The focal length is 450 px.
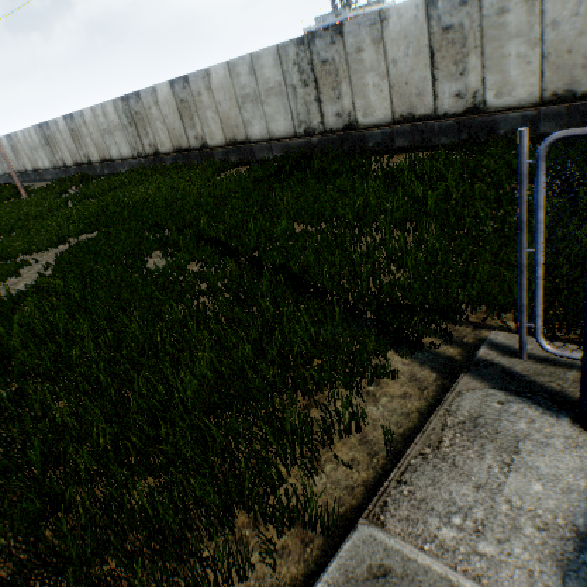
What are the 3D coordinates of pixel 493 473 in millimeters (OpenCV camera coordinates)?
(1508, 1374, 3635)

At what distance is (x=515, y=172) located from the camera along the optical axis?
30.1ft

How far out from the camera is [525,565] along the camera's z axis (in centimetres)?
303

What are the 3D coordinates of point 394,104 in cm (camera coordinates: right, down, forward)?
(281, -536, 1308)

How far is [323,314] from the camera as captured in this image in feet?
21.0

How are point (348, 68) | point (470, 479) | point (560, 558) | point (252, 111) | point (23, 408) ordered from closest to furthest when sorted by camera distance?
point (560, 558)
point (470, 479)
point (23, 408)
point (348, 68)
point (252, 111)

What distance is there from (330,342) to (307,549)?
241 centimetres

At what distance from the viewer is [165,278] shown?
353 inches

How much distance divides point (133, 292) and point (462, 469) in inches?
266

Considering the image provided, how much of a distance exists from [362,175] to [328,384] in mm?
8261

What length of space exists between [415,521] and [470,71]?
1136 cm

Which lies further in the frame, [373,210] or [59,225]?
[59,225]

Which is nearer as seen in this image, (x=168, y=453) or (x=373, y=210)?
(x=168, y=453)

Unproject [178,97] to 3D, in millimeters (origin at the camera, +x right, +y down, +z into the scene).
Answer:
(-4870, -8209, 18379)

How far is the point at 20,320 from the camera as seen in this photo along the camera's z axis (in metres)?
8.25

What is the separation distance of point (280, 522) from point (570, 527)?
6.53 ft

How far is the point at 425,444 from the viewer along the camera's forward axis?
4.00 meters

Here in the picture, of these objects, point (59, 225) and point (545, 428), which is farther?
point (59, 225)

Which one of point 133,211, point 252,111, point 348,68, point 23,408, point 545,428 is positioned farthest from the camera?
point 252,111

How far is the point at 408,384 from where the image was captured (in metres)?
4.94

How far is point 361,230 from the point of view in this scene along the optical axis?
28.8 ft

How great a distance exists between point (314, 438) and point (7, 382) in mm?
5065

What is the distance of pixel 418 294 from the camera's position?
6226mm
